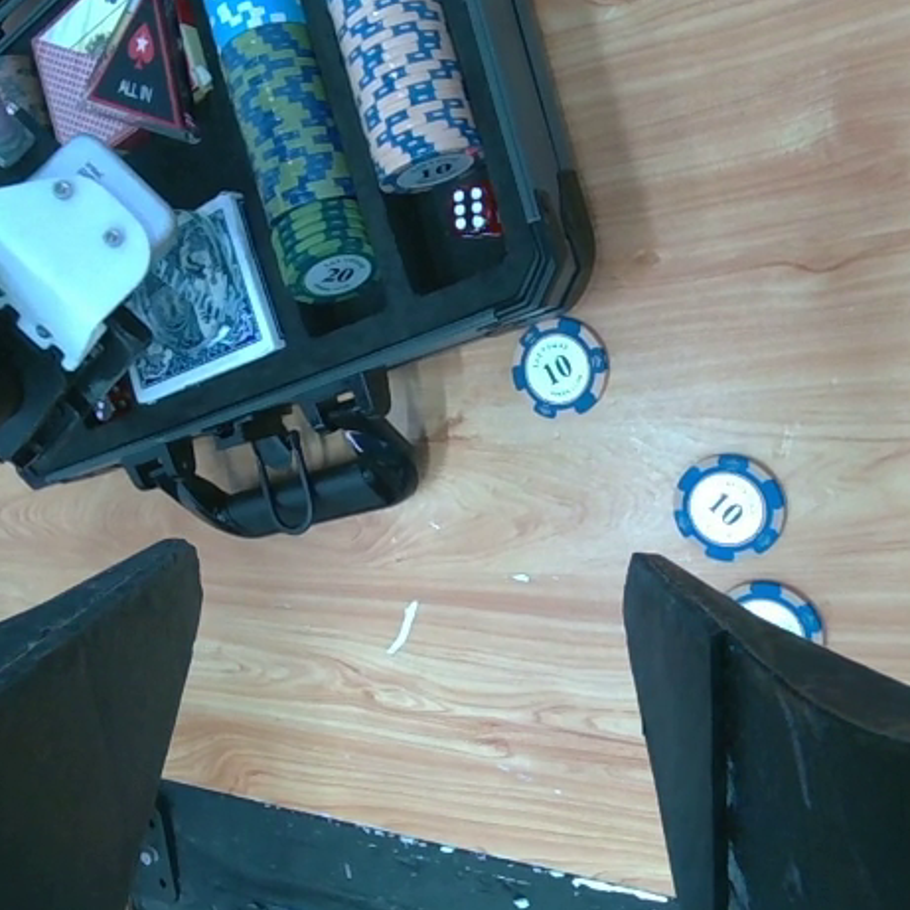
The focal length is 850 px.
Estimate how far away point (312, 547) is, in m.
0.424
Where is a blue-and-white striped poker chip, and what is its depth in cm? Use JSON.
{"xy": [731, 502], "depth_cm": 30.9}
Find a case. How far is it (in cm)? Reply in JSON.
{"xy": [453, 291], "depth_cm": 29.8}
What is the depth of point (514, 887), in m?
0.395
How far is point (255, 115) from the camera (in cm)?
30.9
